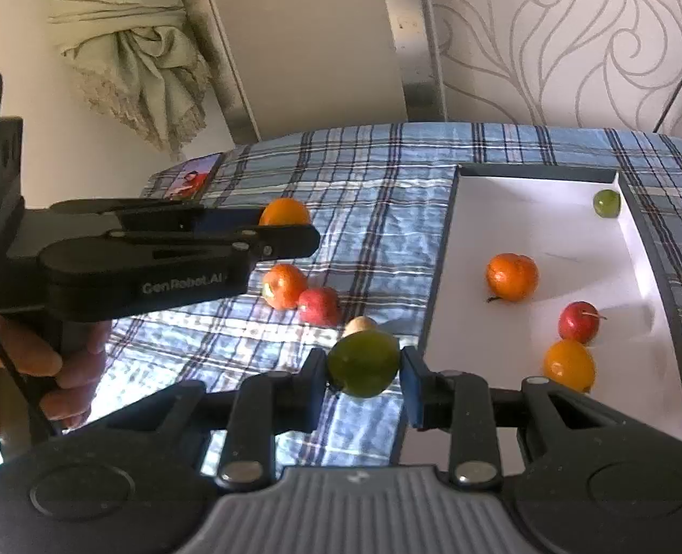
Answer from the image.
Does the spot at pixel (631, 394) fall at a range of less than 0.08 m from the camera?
no
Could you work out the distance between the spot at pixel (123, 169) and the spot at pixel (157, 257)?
0.597 m
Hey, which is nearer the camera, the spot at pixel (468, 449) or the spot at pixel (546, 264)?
the spot at pixel (468, 449)
